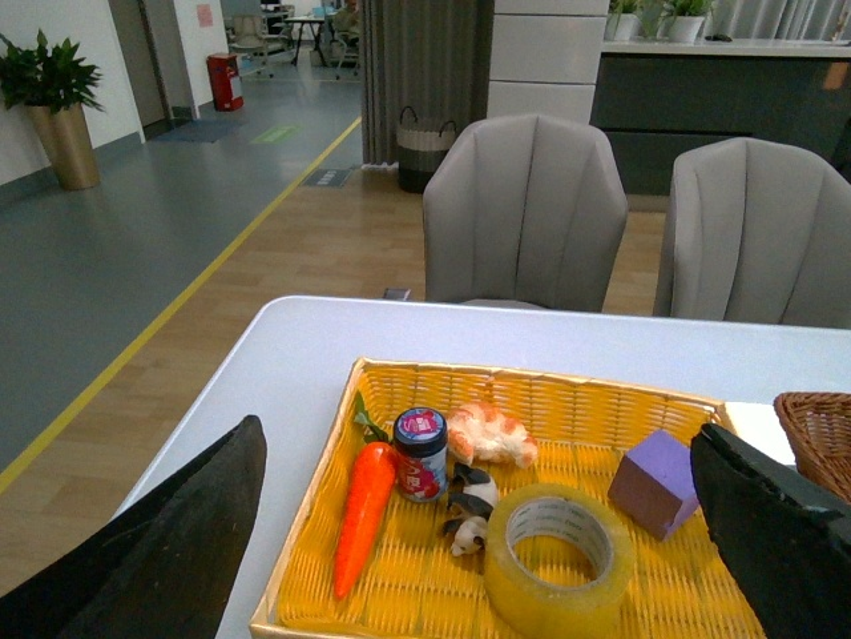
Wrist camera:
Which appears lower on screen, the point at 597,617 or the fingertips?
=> the point at 597,617
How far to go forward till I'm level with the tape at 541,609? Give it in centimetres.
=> 14.0 cm
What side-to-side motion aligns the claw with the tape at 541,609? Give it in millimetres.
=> right: 72 mm
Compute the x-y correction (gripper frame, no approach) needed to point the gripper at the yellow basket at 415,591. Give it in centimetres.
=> left: 1.6 cm and down: 31.8 cm
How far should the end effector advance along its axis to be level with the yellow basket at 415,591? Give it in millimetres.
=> 178 mm
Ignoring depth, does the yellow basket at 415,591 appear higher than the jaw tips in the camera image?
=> no
